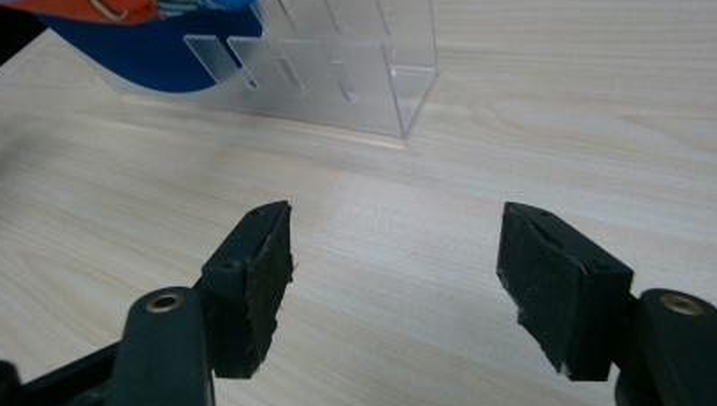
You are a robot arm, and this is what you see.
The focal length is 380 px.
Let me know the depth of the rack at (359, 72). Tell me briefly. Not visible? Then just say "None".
Seen from the camera, the rack at (359, 72) lies at a depth of 0.204 metres.
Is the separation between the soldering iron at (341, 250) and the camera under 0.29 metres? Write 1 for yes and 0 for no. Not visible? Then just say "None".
None
